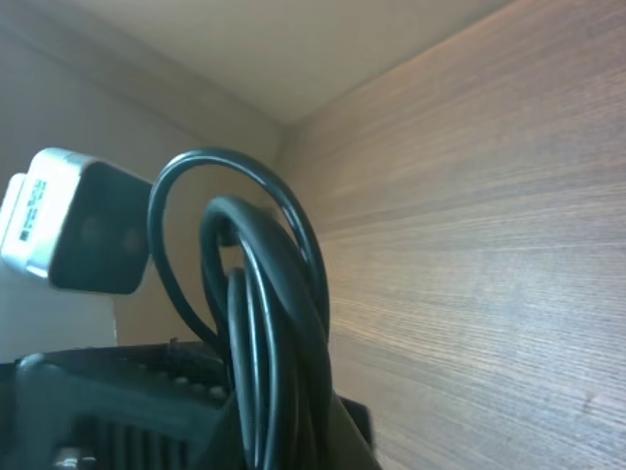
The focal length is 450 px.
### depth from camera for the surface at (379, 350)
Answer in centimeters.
43.5 centimeters

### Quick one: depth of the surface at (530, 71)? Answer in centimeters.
41.9 centimeters

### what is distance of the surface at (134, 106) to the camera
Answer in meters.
0.842 meters

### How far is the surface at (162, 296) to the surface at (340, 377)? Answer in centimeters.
47.7 centimeters

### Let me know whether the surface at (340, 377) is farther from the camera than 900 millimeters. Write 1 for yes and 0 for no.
0

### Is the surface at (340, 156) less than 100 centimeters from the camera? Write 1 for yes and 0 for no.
1

